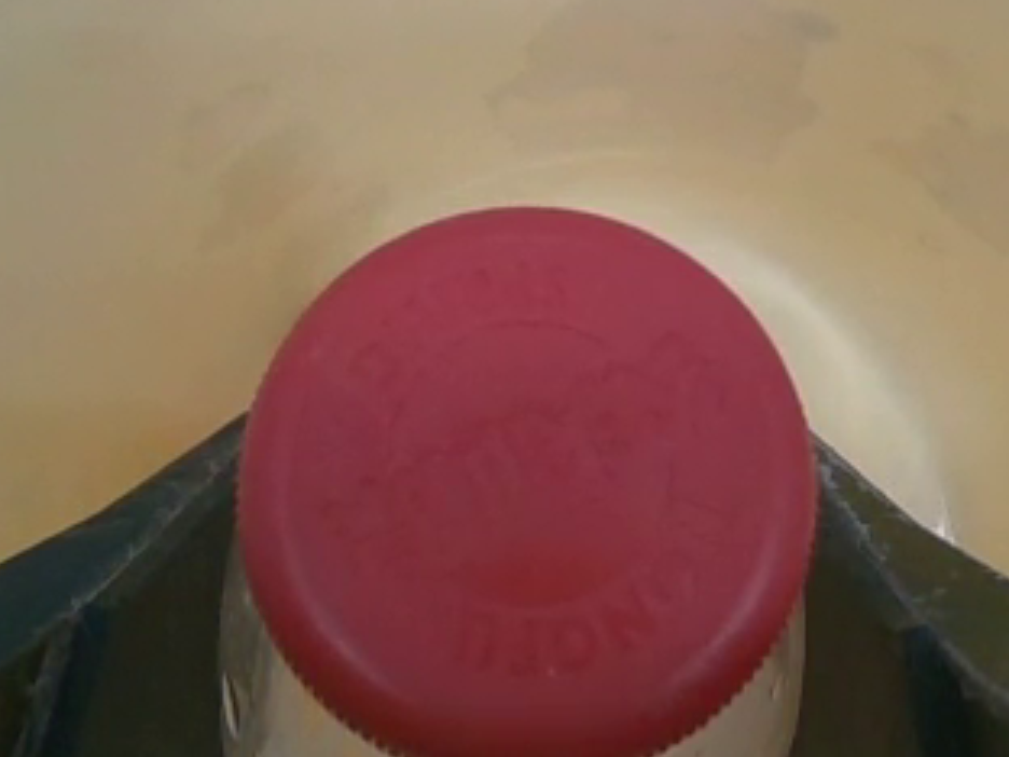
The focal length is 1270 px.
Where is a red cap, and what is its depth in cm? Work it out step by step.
Position in the image: (528, 493)
Opposite edges: (240, 494), (816, 494)
Span in the image = 816 − 240 = 576 px
True span ≈ 4.5 cm
Depth = focal length × true span ÷ span in the image = 1270 × 4.5 ÷ 576 = 9.9 cm
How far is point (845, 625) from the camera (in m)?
0.100
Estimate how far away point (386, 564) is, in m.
0.093
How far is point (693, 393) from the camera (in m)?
0.101
